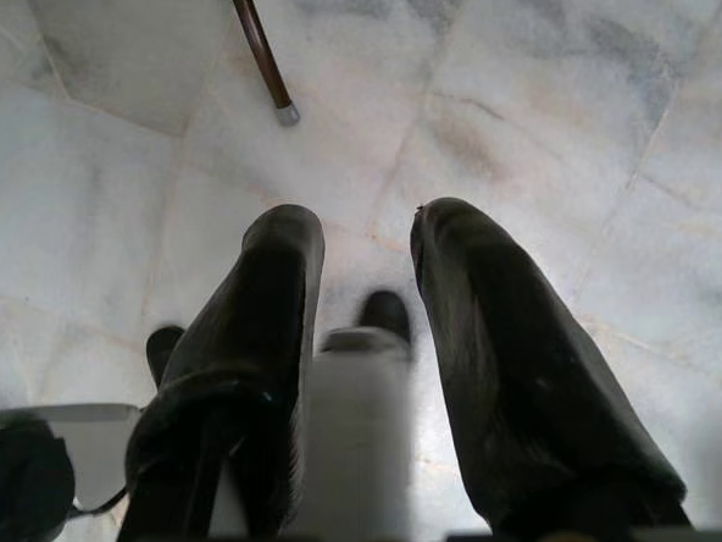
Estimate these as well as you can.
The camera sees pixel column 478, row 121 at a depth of 61 cm.
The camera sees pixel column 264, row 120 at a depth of 63 cm.
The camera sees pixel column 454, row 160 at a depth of 61 cm.
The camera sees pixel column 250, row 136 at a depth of 63 cm.
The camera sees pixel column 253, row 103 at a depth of 63 cm.
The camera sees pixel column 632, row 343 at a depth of 61 cm.
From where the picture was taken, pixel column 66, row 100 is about 65 cm away.
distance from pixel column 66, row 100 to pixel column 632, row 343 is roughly 79 cm
